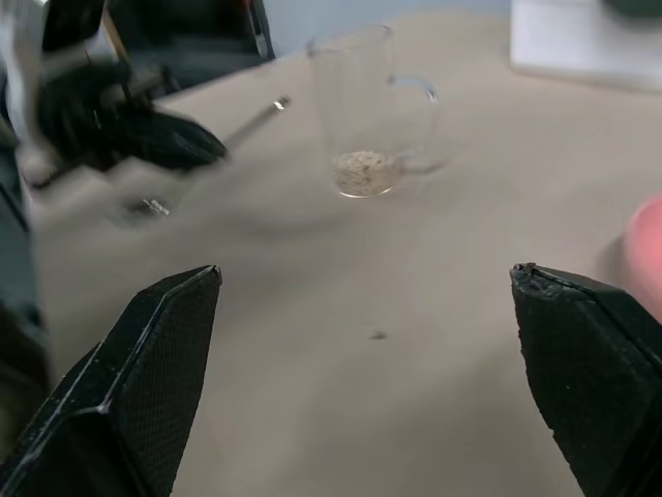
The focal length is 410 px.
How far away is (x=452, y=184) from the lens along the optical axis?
0.340 meters

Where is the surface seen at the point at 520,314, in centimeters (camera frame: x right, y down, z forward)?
(4.4, 1.5, 9.3)

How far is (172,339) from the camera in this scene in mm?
72

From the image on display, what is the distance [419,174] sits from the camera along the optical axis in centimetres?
36.1

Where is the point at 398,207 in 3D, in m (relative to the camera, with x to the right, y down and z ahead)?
(0.058, -0.031, 0.329)

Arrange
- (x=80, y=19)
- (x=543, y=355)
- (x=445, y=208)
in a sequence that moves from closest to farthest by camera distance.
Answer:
(x=543, y=355), (x=80, y=19), (x=445, y=208)

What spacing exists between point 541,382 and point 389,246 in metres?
0.212

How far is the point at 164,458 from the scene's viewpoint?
0.067 m

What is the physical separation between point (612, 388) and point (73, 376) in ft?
0.271

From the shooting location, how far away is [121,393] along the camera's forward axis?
0.188ft

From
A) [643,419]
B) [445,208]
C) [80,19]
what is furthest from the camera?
[445,208]

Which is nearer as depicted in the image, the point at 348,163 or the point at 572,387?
the point at 572,387

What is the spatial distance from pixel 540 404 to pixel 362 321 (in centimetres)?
16.2

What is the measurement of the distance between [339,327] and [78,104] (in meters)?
0.200

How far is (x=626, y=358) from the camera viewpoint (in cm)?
6.1

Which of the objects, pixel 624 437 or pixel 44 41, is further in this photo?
pixel 44 41

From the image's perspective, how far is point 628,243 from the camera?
8.18 inches

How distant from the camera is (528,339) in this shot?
8.9cm

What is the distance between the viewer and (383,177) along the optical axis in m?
0.344

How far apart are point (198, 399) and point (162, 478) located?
0.018m

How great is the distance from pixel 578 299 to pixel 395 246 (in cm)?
22.1

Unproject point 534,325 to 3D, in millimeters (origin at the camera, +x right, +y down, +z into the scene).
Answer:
(44, 17, 86)
